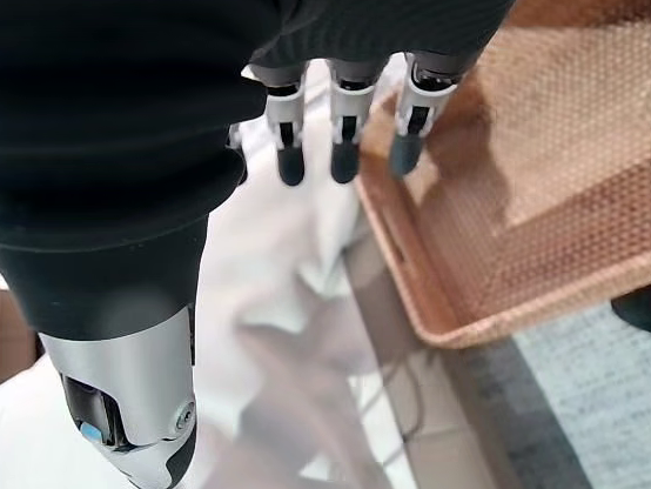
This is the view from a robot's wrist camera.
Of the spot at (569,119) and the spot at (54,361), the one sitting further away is the spot at (569,119).
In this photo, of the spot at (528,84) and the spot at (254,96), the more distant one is the spot at (528,84).
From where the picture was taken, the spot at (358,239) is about forty-six centimetres away.
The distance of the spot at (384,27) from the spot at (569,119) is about forty-three centimetres.
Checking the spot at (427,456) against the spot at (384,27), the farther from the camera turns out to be the spot at (427,456).
